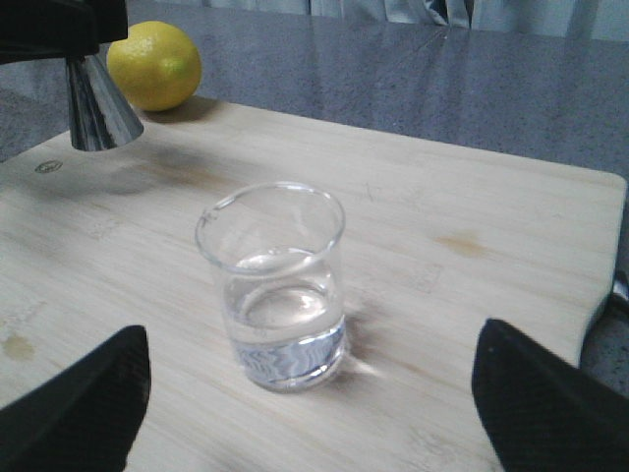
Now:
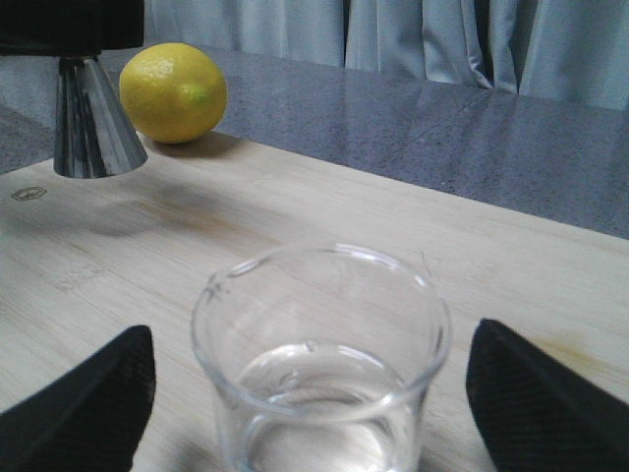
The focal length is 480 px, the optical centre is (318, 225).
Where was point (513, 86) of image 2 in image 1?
[465, 21]
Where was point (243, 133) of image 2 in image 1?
[220, 93]
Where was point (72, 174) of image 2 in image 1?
[86, 148]
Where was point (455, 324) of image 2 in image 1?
[385, 234]
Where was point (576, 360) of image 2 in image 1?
[468, 249]
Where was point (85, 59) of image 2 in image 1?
[85, 55]
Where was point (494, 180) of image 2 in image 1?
[438, 116]
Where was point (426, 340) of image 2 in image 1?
[365, 246]
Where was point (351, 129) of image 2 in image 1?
[316, 79]
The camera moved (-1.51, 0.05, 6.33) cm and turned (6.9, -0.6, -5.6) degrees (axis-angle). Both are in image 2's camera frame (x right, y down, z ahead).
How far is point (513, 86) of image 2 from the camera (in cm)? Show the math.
Same point in image 1: (465, 21)
Lens distortion: small
With the camera's turn undone = (465, 21) rotated by (-6.9, 0.6, 5.6) degrees = (480, 100)
Parallax in x = 480 − 513 = -33 px
Pixels from centre = 480 − 318 = 162 px
Depth = (focal length × move right − pixels from centre × move ahead) ÷ parallax = (480 × (-1.51) − 162 × 6.33) ÷ (-33) = (-724.8 − 1025.46) ÷ (-33) = -1750.26 ÷ (-33) = 53.0 cm
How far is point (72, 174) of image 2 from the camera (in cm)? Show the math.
Same point in image 1: (86, 148)
Lens distortion: small
With the camera's turn undone = (86, 148) rotated by (-6.9, 0.6, 5.6) degrees = (101, 185)
Parallax in x = 101 − 72 = 29 px
Pixels from centre = 101 − 318 = -217 px
Depth = (focal length × move right − pixels from centre × move ahead) ÷ parallax = (480 × (-1.51) − (-217) × 6.33) ÷ 29 = (-724.8 − (-1373.61)) ÷ 29 = 648.81 ÷ 29 = 22.4 cm
